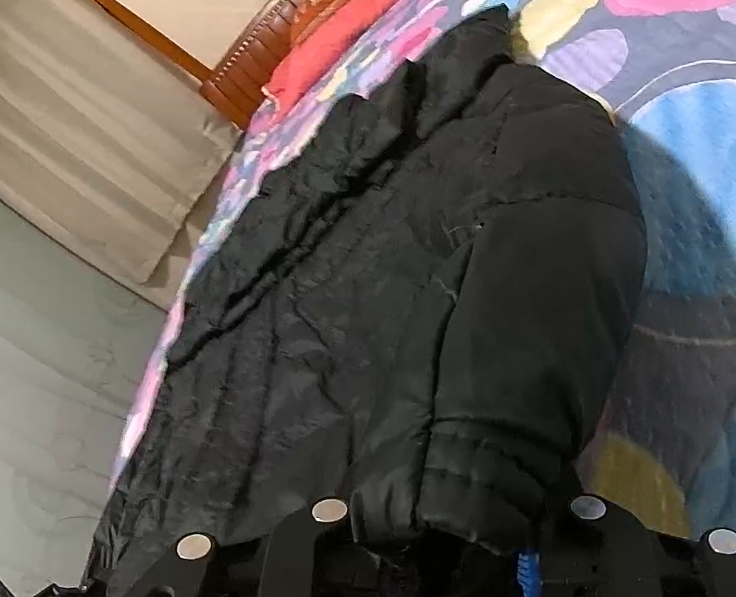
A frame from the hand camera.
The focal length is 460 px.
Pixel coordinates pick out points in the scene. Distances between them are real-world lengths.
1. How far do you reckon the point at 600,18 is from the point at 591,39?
Approximately 2.8 centimeters
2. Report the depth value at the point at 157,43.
Approximately 176.0 centimeters
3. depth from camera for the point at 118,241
Approximately 241.0 centimeters
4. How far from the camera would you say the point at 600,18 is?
Approximately 25.1 centimeters
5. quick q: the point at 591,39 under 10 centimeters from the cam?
No
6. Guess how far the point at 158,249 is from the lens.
Approximately 245.0 centimeters
